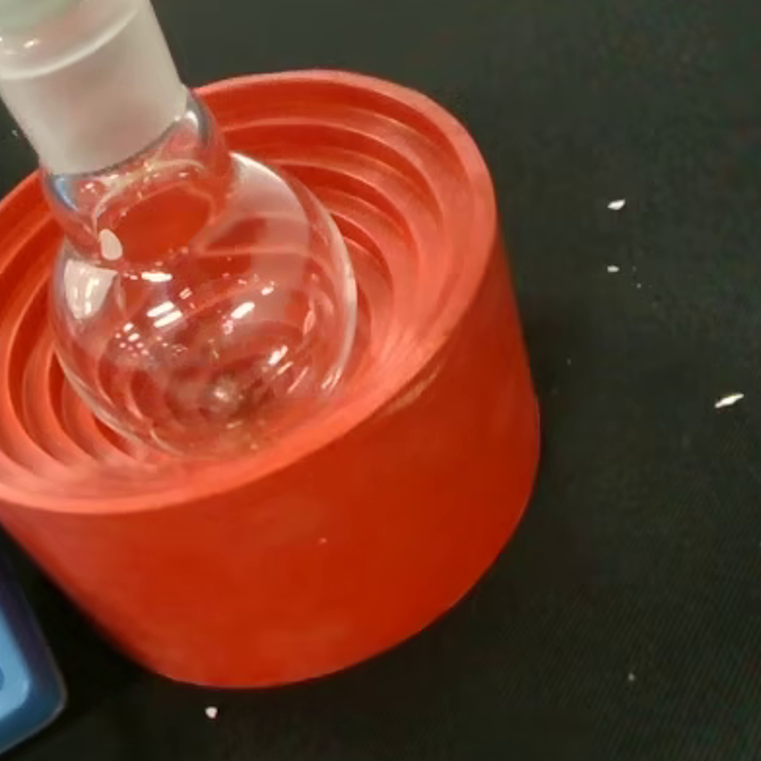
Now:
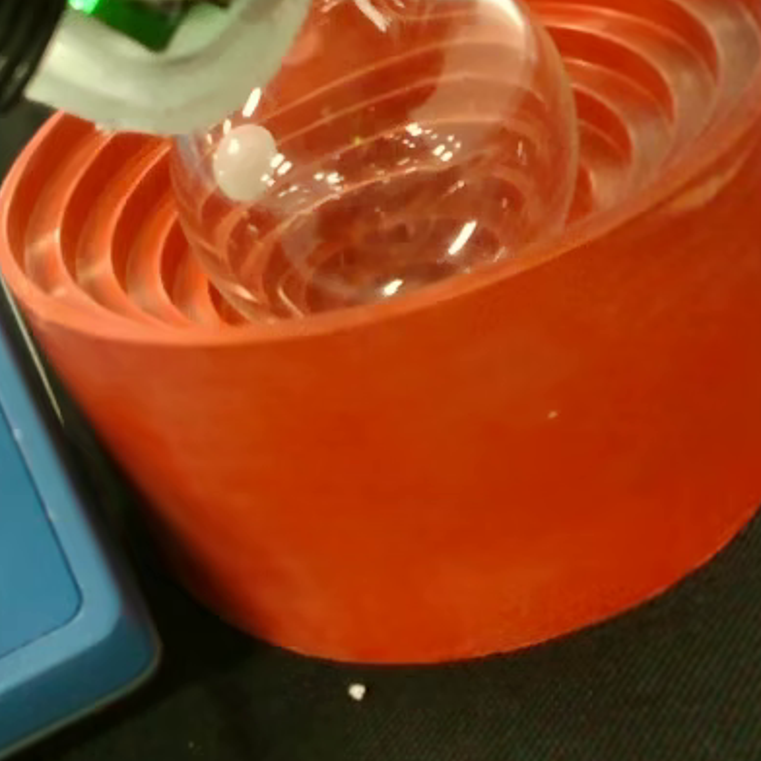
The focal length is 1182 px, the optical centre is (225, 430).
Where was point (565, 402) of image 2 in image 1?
[332, 532]
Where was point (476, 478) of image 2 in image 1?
[276, 582]
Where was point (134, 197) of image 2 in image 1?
[25, 323]
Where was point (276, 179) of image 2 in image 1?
[129, 344]
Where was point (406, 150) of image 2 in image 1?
[226, 311]
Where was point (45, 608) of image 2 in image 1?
out of view
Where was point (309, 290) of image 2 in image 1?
[162, 413]
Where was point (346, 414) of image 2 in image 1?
[179, 552]
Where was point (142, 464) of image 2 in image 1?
[42, 563]
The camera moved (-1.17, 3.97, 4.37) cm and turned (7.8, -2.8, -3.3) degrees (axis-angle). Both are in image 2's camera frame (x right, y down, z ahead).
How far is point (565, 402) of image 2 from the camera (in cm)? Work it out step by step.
Match in image 1: (332, 532)
Lens distortion: small
With the camera's turn undone = (332, 532) rotated by (-7.8, 2.8, 3.3) degrees = (383, 706)
Shift in y = 706 − 402 = 304 px
Pixels from centre = 706 − 430 = 276 px
Depth = (focal length × move down − pixels from centre × move ahead) ÷ shift = (1182 × 3.97 − 276 × 4.37) ÷ 304 = (4692.54 − 1206.12) ÷ 304 = 3486.42 ÷ 304 = 11.5 cm
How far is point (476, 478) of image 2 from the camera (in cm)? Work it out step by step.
Match in image 1: (276, 582)
Lens distortion: small
With the camera's turn undone = (276, 582) rotated by (-7.8, 2.8, 3.3) degrees = (322, 755)
Shift in y = 755 − 478 = 277 px
Pixels from centre = 755 − 430 = 325 px
Depth = (focal length × move down − pixels from centre × move ahead) ÷ shift = (1182 × 3.97 − 325 × 4.37) ÷ 277 = (4692.54 − 1420.25) ÷ 277 = 3272.29 ÷ 277 = 11.8 cm
